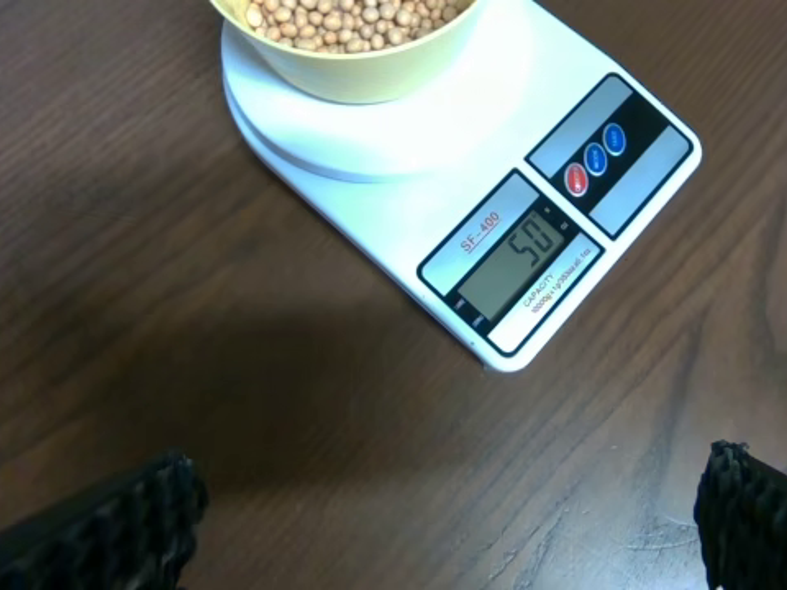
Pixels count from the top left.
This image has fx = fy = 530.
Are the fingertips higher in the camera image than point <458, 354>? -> no
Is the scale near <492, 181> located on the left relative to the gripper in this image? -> no
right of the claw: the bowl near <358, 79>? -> no
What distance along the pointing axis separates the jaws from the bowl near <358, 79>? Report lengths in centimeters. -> 15.5
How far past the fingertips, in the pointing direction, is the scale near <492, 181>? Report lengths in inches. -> 6.5
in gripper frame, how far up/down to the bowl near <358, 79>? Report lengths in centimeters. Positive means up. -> 5.7
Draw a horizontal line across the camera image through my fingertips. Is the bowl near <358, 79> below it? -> no
